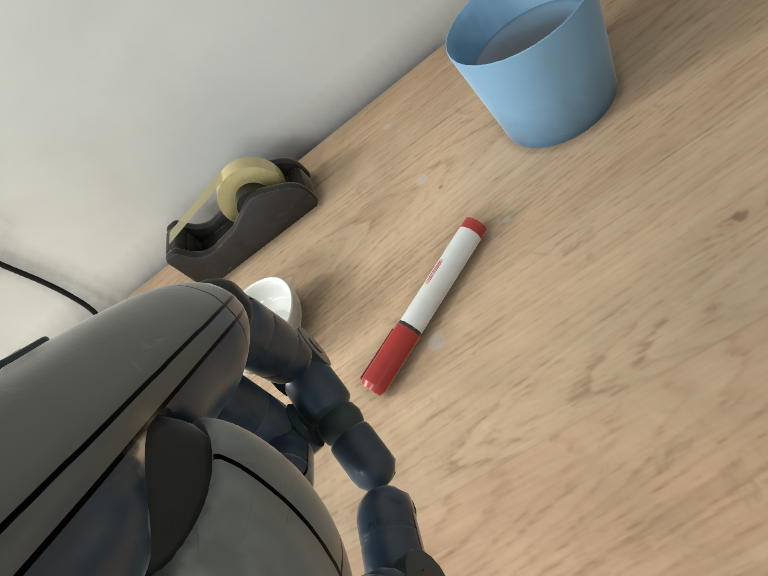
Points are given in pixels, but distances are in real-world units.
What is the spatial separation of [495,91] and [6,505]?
1.178ft

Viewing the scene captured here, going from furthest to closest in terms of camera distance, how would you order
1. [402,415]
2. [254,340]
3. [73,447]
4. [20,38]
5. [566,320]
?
[20,38] → [402,415] → [566,320] → [254,340] → [73,447]

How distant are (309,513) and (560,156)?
352 millimetres

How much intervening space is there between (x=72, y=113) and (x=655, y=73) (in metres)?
0.491

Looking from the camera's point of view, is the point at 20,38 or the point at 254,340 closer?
the point at 254,340

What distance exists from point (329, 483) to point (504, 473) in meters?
0.119

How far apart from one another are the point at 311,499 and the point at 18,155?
570 mm

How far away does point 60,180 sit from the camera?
21.60 inches

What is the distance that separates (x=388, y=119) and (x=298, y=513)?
1.622ft

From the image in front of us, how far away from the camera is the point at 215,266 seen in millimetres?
542

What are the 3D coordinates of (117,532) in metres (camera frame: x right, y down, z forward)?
(-0.031, 0.028, 0.063)

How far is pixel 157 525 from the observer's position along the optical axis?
0.072 metres

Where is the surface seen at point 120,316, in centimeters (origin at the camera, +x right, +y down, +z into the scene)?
(-4.5, 0.5, 9.5)

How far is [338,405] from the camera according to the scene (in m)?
0.160

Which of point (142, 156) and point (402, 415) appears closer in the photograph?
point (402, 415)

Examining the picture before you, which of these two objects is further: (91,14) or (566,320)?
(91,14)

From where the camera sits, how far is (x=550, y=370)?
30.8cm

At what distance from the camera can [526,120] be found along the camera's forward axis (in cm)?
37.8

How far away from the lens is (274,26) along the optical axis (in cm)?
50.4

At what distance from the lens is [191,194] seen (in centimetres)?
59.5

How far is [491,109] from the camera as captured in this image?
1.281 ft

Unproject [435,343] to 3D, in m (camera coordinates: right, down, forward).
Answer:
(0.034, 0.036, 0.363)

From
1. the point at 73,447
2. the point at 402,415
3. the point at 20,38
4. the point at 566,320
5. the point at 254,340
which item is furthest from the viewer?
the point at 20,38
